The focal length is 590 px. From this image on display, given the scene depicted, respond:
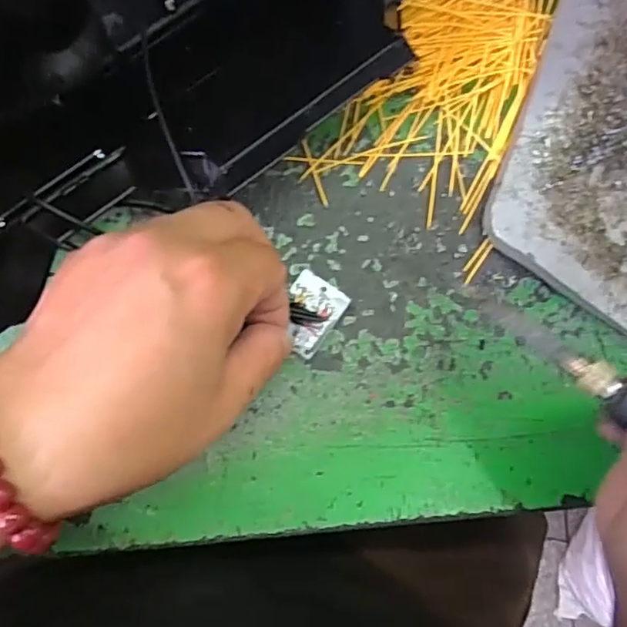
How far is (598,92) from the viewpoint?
10.72 inches

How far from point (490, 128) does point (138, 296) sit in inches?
7.33

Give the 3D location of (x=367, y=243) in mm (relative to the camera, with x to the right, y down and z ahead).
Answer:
(25, -32, 267)

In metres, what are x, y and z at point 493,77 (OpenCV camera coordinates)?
(0.083, -0.109, 0.273)

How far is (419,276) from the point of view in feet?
0.883

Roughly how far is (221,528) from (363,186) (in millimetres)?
162

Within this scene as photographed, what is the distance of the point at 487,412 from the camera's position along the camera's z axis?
270 millimetres

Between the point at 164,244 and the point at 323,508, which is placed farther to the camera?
the point at 323,508

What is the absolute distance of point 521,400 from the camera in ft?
0.893

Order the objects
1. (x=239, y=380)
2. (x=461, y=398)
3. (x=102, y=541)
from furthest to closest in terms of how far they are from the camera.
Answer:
(x=461, y=398), (x=102, y=541), (x=239, y=380)

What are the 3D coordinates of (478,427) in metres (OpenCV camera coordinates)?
(0.075, 0.052, 0.269)

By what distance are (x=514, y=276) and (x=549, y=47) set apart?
0.108 metres

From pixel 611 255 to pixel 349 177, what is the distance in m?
0.125

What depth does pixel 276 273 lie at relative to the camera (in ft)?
0.686

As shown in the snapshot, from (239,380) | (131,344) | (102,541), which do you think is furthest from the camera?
(102,541)

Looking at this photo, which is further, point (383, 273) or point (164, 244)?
point (383, 273)

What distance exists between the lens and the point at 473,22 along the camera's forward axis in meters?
0.270

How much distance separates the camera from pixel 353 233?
0.872 ft

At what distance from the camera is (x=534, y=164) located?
268 mm

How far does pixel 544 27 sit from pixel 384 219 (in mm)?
121

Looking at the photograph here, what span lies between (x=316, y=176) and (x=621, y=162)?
141 millimetres

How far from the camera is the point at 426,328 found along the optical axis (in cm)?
26.9
